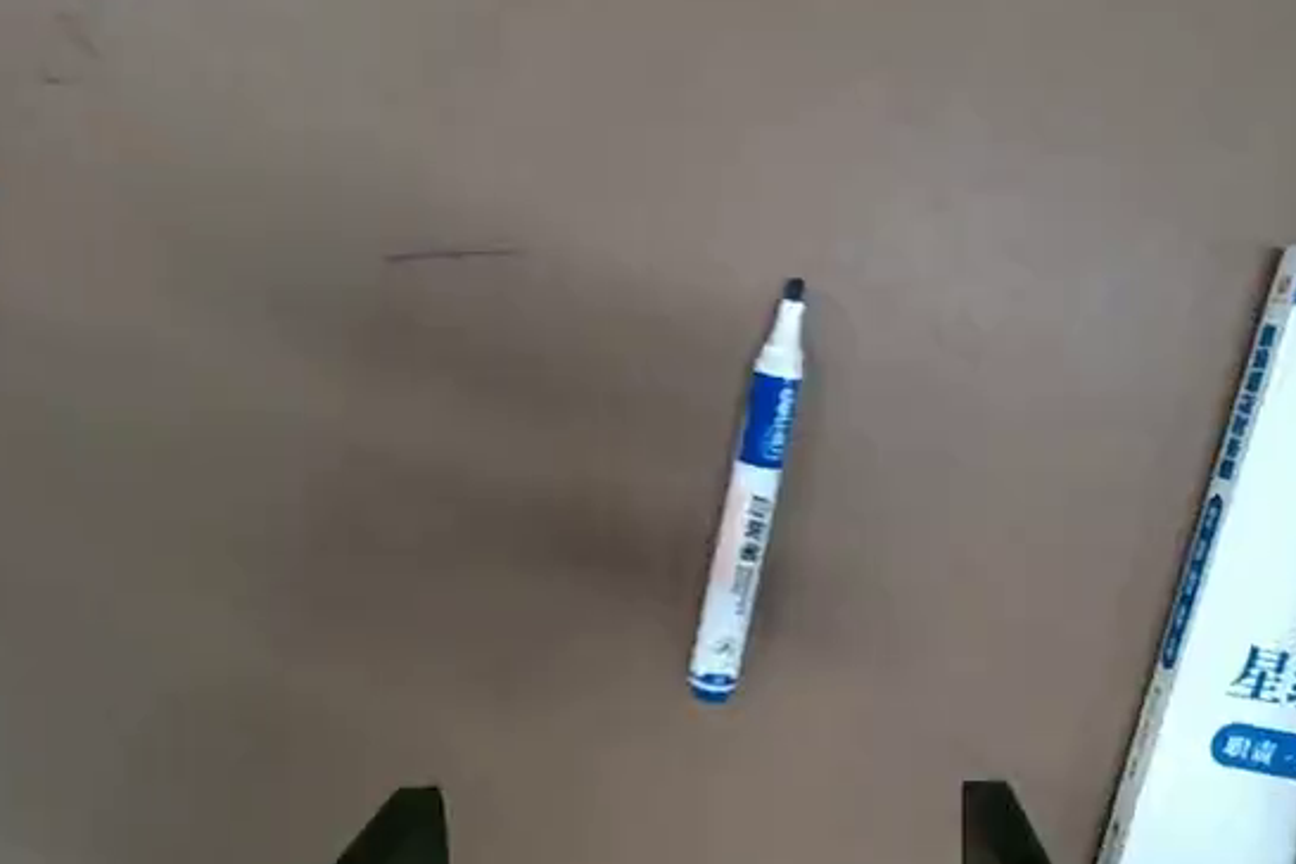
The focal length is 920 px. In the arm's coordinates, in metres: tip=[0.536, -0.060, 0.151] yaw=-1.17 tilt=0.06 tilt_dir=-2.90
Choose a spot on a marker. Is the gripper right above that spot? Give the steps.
Marker: pixel (751, 492)
Where the gripper would land: (740, 572)
Offset right in the image ≈ 0.003 m
Offset up in the image ≈ 0.026 m
Image right, in the arm's axes = (cos(yaw), sin(yaw)) = (cos(-1.17), sin(-1.17)) = (0.390, -0.921)
Image up, in the arm's axes = (-sin(yaw), cos(yaw)) = (0.921, 0.390)
Move = offset right × image right + offset up × image up = 0.003 × (0.390, -0.921) + 0.026 × (0.921, 0.390) = (0.025, 0.007) m
New position = tip + move = (0.536, -0.060) + (0.025, 0.007) = (0.561, -0.053) m
Length of the move = √(0.025² + 0.007²) = 0.026 m
Lined up (within 0.02 m)? 0.026 ≥ 0.02, so no
